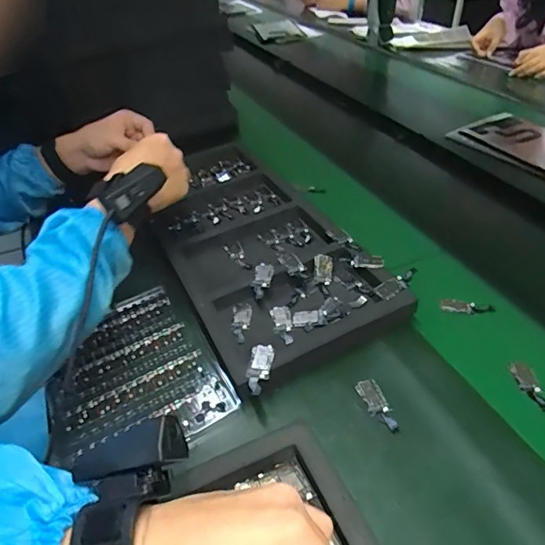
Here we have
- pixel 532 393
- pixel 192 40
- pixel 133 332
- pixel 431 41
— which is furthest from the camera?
pixel 431 41

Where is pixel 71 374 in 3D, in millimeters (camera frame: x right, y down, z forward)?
(-219, 111, 496)

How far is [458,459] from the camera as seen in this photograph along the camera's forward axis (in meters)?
0.404

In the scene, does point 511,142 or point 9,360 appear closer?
point 9,360

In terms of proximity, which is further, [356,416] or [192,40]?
[192,40]

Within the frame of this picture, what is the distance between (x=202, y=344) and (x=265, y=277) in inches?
4.25

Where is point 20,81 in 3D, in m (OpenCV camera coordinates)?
(-0.352, -0.267, 0.637)

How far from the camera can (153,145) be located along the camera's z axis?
1.811 ft

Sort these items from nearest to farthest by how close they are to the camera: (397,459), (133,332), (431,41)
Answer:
1. (397,459)
2. (133,332)
3. (431,41)

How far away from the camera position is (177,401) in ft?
1.528

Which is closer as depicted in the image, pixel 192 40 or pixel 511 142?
pixel 192 40

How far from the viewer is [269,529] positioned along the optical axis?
24.8 cm

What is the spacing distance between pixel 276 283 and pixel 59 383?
10.42 inches

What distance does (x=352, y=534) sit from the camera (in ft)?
1.170

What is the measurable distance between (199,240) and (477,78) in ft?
3.705

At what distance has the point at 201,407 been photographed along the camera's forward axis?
18.09 inches

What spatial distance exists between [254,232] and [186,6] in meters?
0.434

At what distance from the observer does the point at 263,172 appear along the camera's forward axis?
2.462 feet

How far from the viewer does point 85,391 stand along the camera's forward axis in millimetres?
480

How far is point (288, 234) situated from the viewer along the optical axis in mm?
647

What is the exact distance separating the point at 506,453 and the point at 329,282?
0.840ft

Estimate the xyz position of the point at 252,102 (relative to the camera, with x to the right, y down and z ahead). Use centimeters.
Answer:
(-3.9, -33.4, 89.7)

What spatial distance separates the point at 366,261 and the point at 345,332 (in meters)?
0.113
